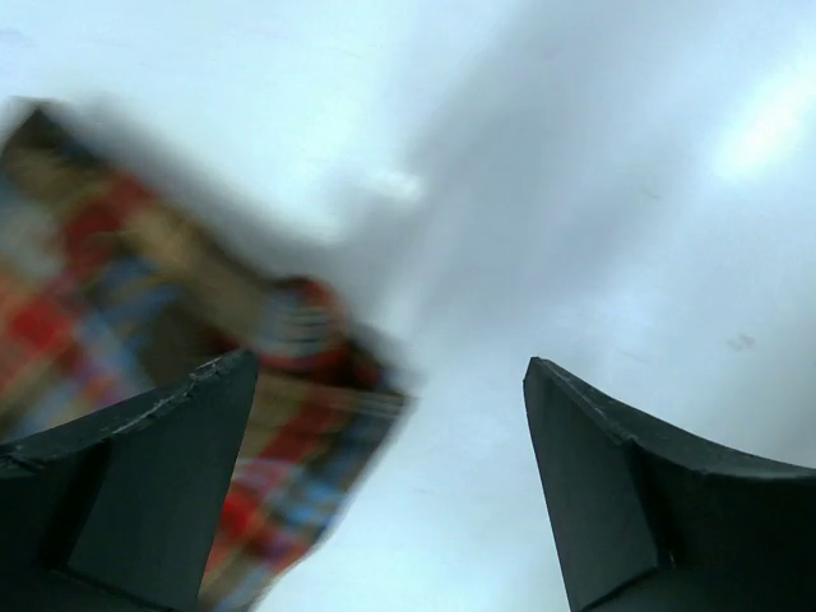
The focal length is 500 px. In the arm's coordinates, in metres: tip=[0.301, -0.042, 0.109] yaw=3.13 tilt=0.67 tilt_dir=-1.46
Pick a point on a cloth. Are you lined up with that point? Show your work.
Cloth: at (123, 293)
Where the gripper would land if lowered straight down: (413, 305)
Offset right in the picture: about -0.116 m
Offset up in the picture: about 0.011 m
Picture right, in the arm's axes = (cos(yaw), sin(yaw)) = (cos(3.13), sin(3.13)) = (-1.000, 0.012)
Picture up, in the arm's axes = (-sin(yaw), cos(yaw)) = (-0.012, -1.000)
Move = offset right * picture right + offset up * picture up = -0.116 * (-1.000, 0.012) + 0.011 * (-0.012, -1.000) = (0.116, -0.012) m
New position = tip + move = (0.301, -0.042) + (0.116, -0.012) = (0.417, -0.054) m
Distance to move = sqrt(0.116^2 + (-0.012)^2) = 0.117 m
Lined up (within 0.02 m)? 0.117 >= 0.02, so no
